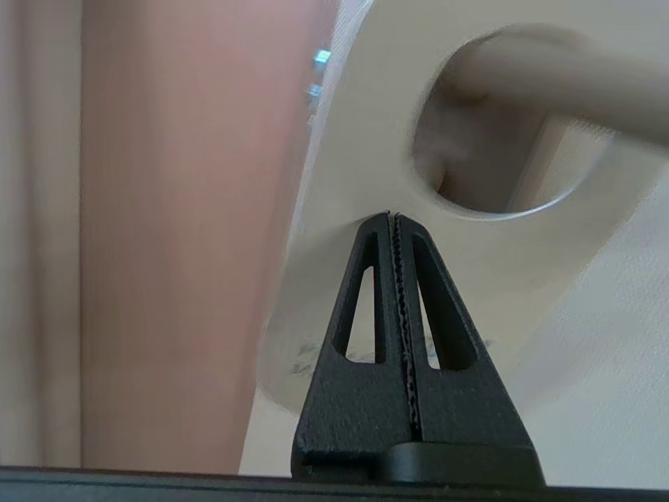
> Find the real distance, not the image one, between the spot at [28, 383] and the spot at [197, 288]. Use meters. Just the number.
0.260
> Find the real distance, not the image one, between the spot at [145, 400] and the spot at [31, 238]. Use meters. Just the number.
0.208
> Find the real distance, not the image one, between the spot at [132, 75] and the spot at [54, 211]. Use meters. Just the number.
0.173
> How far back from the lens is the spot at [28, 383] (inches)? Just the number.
19.6
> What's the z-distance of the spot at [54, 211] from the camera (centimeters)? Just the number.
46.8
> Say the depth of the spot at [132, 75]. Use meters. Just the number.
0.400
